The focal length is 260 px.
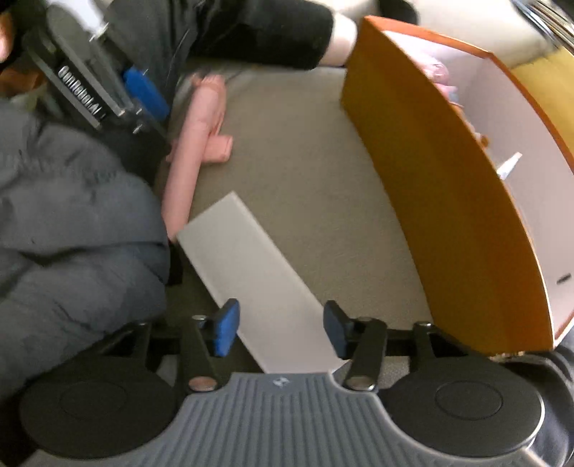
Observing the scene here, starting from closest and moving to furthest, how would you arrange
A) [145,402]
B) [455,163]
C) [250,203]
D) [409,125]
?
[145,402] → [455,163] → [409,125] → [250,203]

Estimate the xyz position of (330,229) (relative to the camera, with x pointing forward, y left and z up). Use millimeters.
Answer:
(204, -35, 9)

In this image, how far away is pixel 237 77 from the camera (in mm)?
273

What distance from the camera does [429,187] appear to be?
160mm

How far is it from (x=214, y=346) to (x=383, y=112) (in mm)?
204

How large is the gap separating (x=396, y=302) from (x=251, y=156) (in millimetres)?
169

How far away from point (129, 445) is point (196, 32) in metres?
0.34

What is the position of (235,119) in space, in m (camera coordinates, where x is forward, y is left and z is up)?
(0.242, 0.048, 0.120)

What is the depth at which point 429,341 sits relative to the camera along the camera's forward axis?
0.07 m

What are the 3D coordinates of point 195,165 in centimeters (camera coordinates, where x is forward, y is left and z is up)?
(19.7, 7.0, 6.0)

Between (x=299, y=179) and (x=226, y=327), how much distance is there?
0.15 metres

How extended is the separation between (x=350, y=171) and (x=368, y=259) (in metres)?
0.08

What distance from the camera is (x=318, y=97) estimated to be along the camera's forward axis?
0.27 meters

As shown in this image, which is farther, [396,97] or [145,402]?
[396,97]

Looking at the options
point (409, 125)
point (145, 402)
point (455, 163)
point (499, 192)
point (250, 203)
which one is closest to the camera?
point (145, 402)

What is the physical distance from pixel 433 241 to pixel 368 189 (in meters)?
0.08

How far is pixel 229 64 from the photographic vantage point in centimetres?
28.3

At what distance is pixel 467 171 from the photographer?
4.81 inches

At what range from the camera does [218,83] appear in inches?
8.12

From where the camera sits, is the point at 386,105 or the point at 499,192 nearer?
the point at 499,192

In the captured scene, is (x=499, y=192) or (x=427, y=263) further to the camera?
(x=427, y=263)

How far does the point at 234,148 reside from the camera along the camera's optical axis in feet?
0.75

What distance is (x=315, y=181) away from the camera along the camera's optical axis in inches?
8.68
